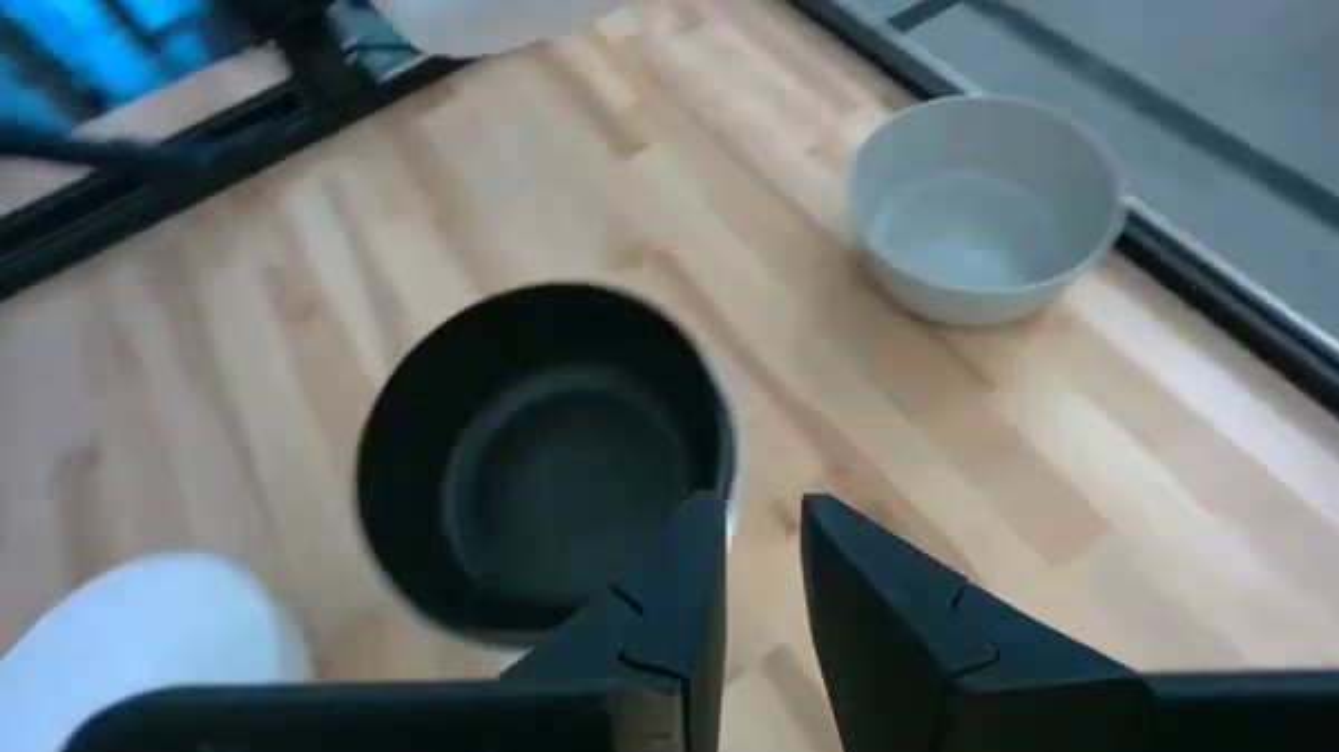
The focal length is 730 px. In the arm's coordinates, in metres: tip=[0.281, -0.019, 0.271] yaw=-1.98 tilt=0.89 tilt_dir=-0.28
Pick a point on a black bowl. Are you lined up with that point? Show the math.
Black bowl: pixel (547, 431)
Spot straight below the gripper: (821, 723)
Gap right in the image ≈ -0.127 m
Gap up in the image ≈ 0.131 m
Image right, in the arm's axes = (cos(yaw), sin(yaw)) = (cos(-1.98), sin(-1.98)) = (-0.398, -0.917)
Image up, in the arm's axes = (-sin(yaw), cos(yaw)) = (0.917, -0.398)
Move = gap right · image right + gap up · image up = -0.127 · (-0.398, -0.917) + 0.131 · (0.917, -0.398) = (0.171, 0.064) m
New position = tip + move = (0.281, -0.019) + (0.171, 0.064) = (0.452, 0.045) m
Distance to move = √(0.171² + 0.064²) = 0.183 m
Lined up (within 0.02 m)? 0.183 ≥ 0.02, so no
